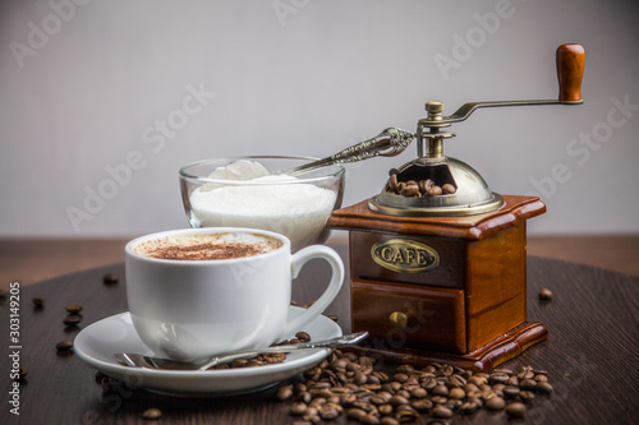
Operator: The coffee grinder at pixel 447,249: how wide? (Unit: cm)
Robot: 12.0 cm
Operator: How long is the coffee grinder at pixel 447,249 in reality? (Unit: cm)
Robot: 20.8 cm
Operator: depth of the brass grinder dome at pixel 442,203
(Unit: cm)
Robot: 68.0 cm
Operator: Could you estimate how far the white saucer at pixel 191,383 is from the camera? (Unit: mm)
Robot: 605 mm
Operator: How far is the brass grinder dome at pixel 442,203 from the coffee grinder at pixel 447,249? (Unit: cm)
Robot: 2.9 cm
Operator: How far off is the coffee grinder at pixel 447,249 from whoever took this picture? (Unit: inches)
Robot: 26.3 in
